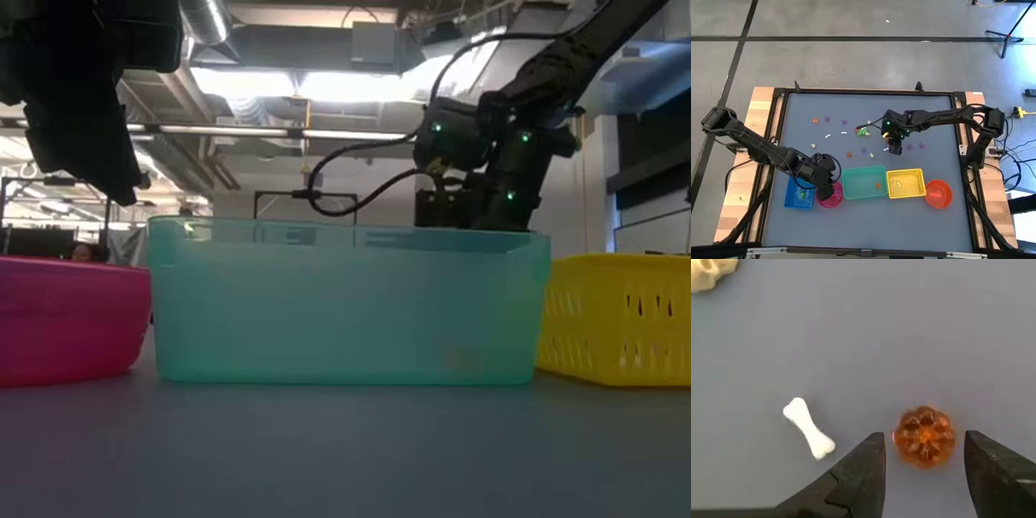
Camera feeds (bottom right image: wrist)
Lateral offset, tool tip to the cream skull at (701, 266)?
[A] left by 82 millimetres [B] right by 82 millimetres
[A]
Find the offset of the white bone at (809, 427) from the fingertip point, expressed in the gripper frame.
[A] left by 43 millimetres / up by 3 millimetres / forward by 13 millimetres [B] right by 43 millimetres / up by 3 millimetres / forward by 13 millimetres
[A]
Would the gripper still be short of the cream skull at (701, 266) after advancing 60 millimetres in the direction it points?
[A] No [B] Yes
[A]
